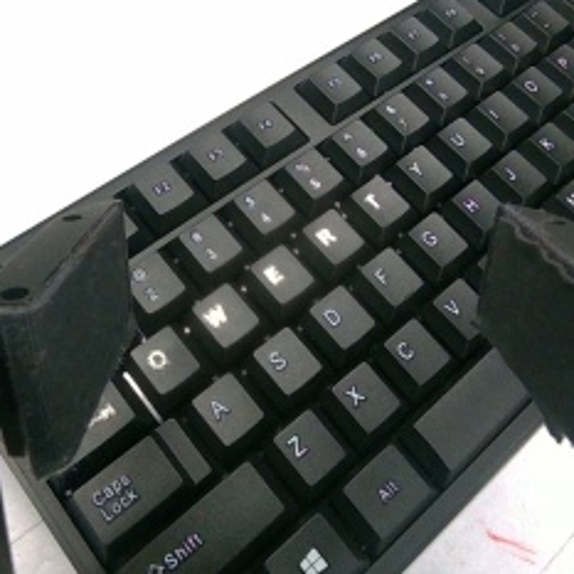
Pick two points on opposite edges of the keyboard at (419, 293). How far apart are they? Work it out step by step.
Physical size ≈ 13.0 cm
Opposite edges: (290, 77), (513, 451)
Size in pixels = √((513 − 290)² + (451 − 77)²) = 435 px
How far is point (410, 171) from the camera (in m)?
0.160
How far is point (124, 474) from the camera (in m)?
0.121
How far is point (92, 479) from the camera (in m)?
0.120
